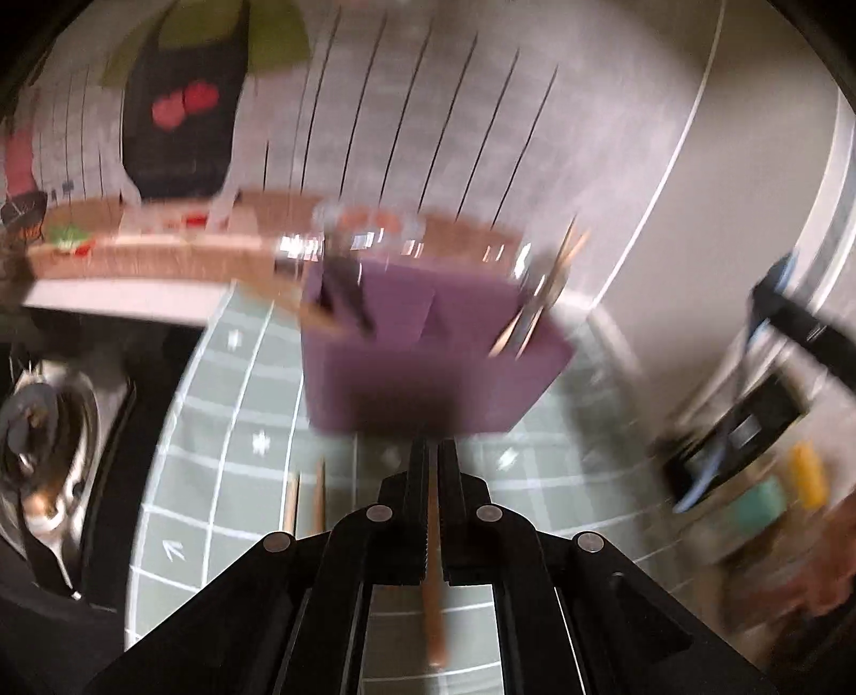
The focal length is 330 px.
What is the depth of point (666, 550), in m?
0.219
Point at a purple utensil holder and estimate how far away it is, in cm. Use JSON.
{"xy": [426, 375], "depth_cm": 20.3}
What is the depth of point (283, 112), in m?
0.215
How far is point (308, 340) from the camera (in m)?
0.174
